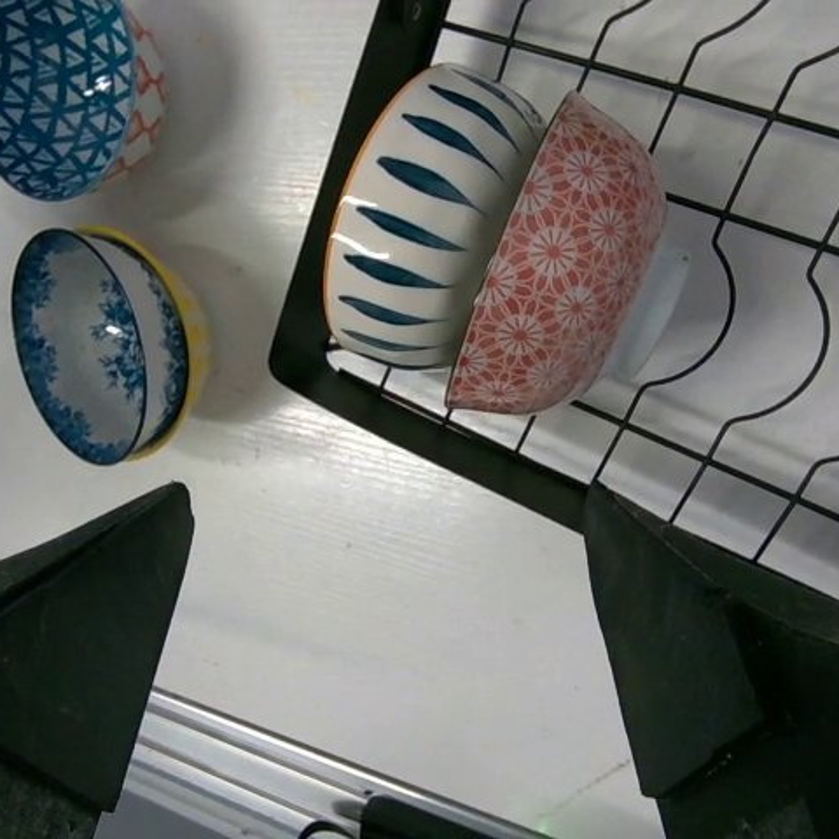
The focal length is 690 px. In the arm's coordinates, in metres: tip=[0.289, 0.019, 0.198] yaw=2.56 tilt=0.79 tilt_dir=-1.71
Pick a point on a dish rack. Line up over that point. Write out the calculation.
Dish rack: at (782, 427)
Spot straight below the gripper: (509, 423)
Gap right in the image ~ 0.090 m
Gap up in the image ~ -0.011 m
Image right, in the arm's axes = (cos(yaw), sin(yaw)) = (cos(2.56), sin(2.56)) = (-0.836, 0.549)
Image up, in the arm's axes = (-sin(yaw), cos(yaw)) = (-0.549, -0.836)
Move = gap right * image right + gap up * image up = 0.090 * (-0.836, 0.549) + (-0.011) * (-0.549, -0.836) = (-0.069, 0.059) m
Goal = tip + move = (0.289, 0.019) + (-0.069, 0.059) = (0.220, 0.078) m
Length of the move = sqrt((-0.069)**2 + 0.059**2) = 0.091 m
Already lined up (within 0.02 m)? 0.091 >= 0.02, so no
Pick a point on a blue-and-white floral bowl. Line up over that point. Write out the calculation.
Blue-and-white floral bowl: at (102, 345)
Spot straight below the gripper: (509, 423)
Gap right in the image ~ -0.258 m
Gap up in the image ~ 0.016 m
Image right, in the arm's axes = (cos(yaw), sin(yaw)) = (cos(2.56), sin(2.56)) = (-0.836, 0.549)
Image up, in the arm's axes = (-sin(yaw), cos(yaw)) = (-0.549, -0.836)
Move = gap right * image right + gap up * image up = -0.258 * (-0.836, 0.549) + 0.016 * (-0.549, -0.836) = (0.207, -0.155) m
Goal = tip + move = (0.289, 0.019) + (0.207, -0.155) = (0.496, -0.136) m
Length of the move = sqrt(0.207**2 + (-0.155)**2) = 0.259 m
Already lined up (within 0.02 m)? 0.259 >= 0.02, so no
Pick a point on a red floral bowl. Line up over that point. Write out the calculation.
Red floral bowl: at (575, 252)
Spot straight below the gripper: (509, 423)
Gap right in the image ~ 0.025 m
Gap up in the image ~ 0.055 m
Image right, in the arm's axes = (cos(yaw), sin(yaw)) = (cos(2.56), sin(2.56)) = (-0.836, 0.549)
Image up, in the arm's axes = (-sin(yaw), cos(yaw)) = (-0.549, -0.836)
Move = gap right * image right + gap up * image up = 0.025 * (-0.836, 0.549) + 0.055 * (-0.549, -0.836) = (-0.051, -0.032) m
Goal = tip + move = (0.289, 0.019) + (-0.051, -0.032) = (0.238, -0.013) m
Length of the move = sqrt((-0.051)**2 + (-0.032)**2) = 0.060 m
Already lined up (within 0.02 m)? 0.060 >= 0.02, so no
